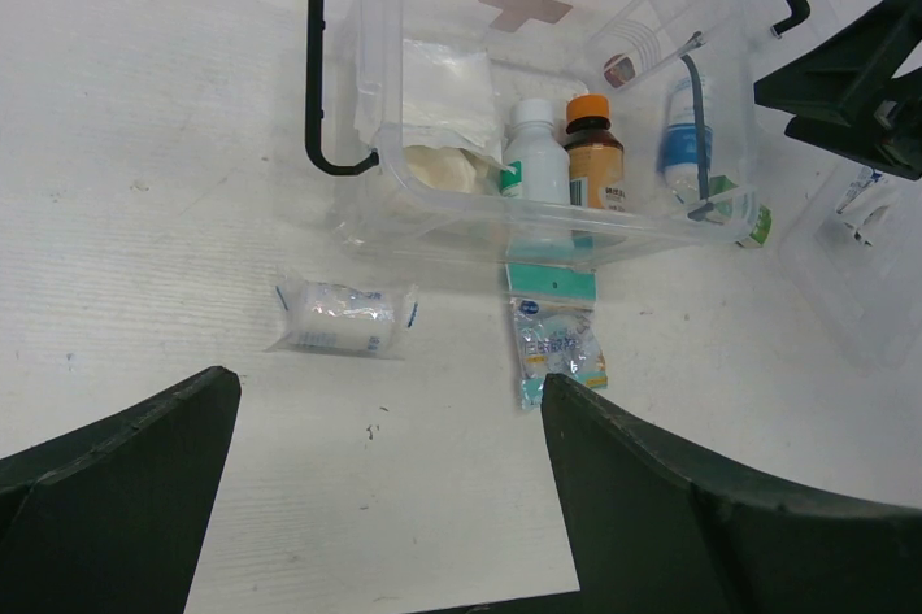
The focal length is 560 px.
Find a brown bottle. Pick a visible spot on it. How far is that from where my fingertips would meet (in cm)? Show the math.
Where the fingertips would meet: pixel (386, 382), depth ~ 14.9 cm
Brown bottle: pixel (594, 148), depth ~ 36.9 cm
Ahead = object depth - fingertip depth = 36.9 - 14.9 = 22.0 cm
Right of the fingertips ~ 12.9 cm
Down from the fingertips ~ -12.9 cm
Total distance = sqrt(ahead**2 + right**2 + down**2) = sqrt(22.0**2 + 12.9**2 + (-12.9)**2) = 28.6 cm
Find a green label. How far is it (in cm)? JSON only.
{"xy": [510, 175], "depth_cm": 35.9}
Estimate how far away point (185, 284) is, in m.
0.312
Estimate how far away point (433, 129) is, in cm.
31.3
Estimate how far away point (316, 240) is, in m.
0.341
